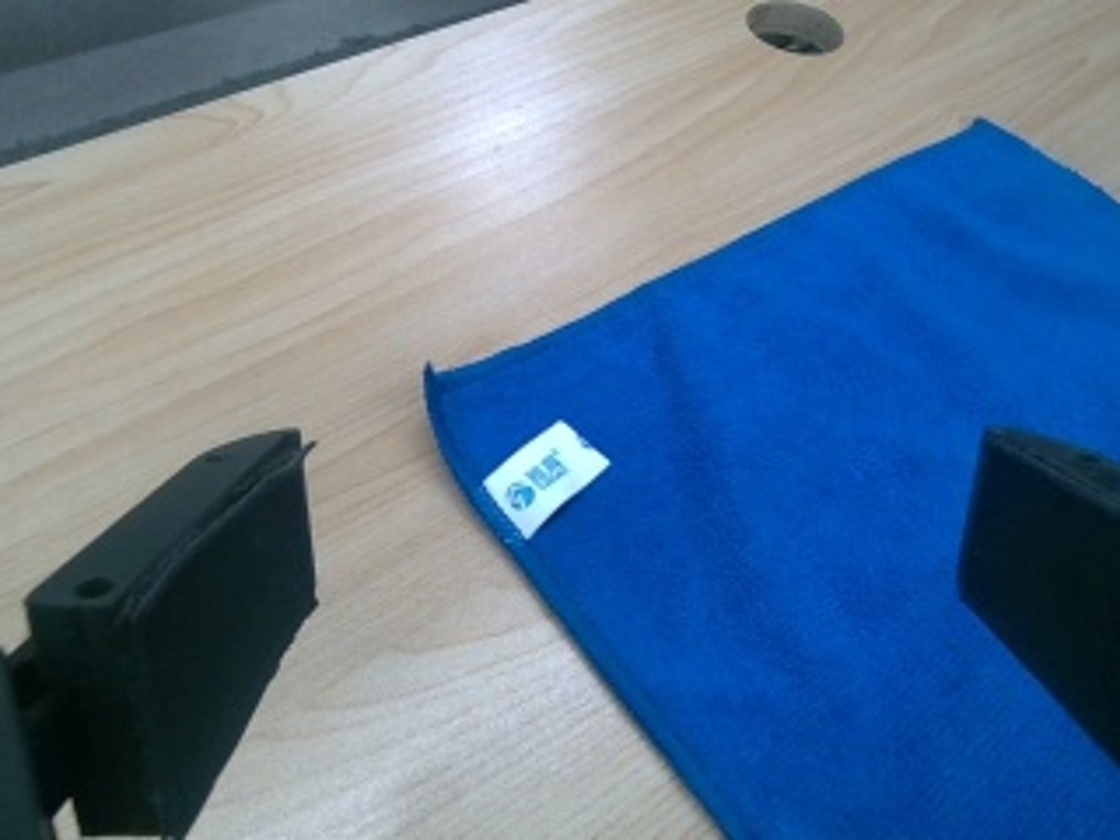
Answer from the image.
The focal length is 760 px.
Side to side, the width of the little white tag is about 20 mm.
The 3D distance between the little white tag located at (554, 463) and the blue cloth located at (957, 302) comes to 164 mm.
